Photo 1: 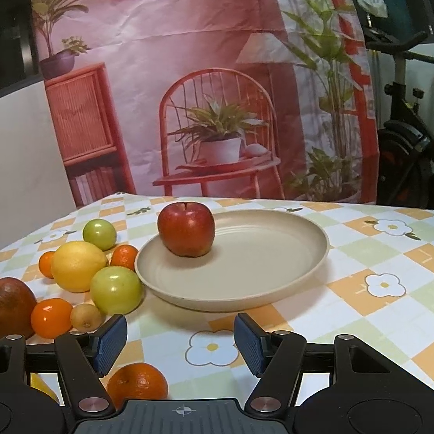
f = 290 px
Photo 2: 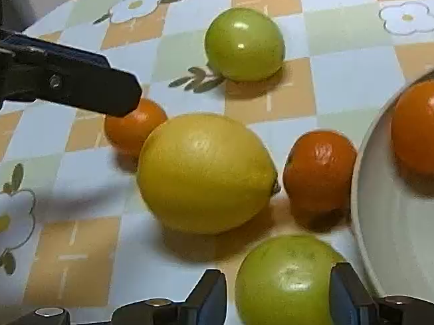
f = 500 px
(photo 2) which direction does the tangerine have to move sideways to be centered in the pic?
Left

